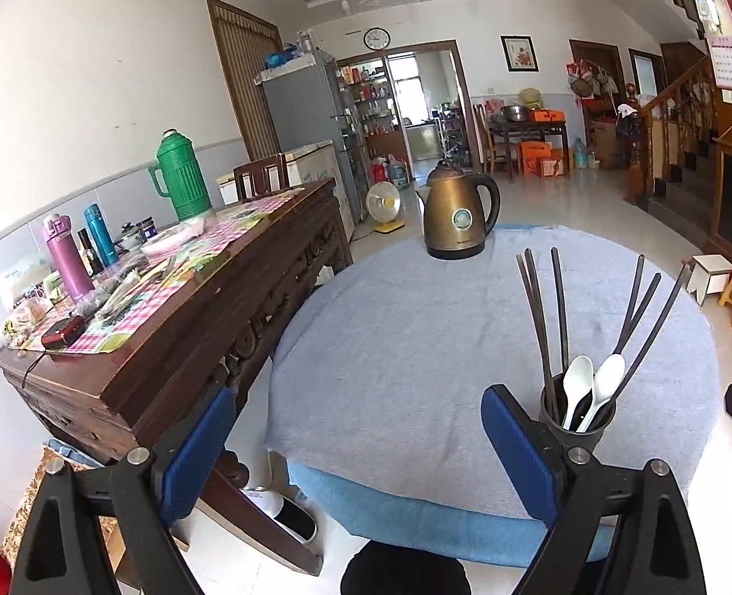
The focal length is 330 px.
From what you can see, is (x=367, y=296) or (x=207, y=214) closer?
(x=367, y=296)

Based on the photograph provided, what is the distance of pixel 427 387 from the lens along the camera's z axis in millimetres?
460

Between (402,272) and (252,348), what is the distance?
0.398 m

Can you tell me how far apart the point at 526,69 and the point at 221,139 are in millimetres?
4259

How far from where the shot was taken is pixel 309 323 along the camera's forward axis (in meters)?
0.682

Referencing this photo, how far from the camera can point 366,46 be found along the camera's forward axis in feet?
12.052

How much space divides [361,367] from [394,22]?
16.218 feet

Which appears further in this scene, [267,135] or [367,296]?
[267,135]

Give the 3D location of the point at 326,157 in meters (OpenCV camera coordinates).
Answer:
(-0.304, -1.094, 2.384)

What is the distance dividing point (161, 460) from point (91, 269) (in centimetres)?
115.0

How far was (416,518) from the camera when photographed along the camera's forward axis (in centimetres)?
29.0

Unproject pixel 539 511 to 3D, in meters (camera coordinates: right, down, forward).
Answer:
(0.047, 0.057, 0.064)

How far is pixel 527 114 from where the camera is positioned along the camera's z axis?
325.7cm

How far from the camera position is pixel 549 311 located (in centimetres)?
52.9

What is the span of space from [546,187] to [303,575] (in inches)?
156.46

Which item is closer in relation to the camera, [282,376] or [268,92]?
[282,376]

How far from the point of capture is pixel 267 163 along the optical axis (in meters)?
1.470

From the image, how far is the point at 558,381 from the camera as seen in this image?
0.285 meters

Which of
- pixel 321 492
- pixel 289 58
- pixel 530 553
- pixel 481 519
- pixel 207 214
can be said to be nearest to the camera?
pixel 530 553

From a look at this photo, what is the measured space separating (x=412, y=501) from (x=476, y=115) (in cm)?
489.1

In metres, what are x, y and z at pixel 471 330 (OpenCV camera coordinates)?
(0.182, 0.057, 0.545)

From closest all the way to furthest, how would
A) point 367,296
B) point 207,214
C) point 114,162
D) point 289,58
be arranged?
point 367,296 < point 207,214 < point 114,162 < point 289,58

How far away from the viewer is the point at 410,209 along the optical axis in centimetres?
325.7
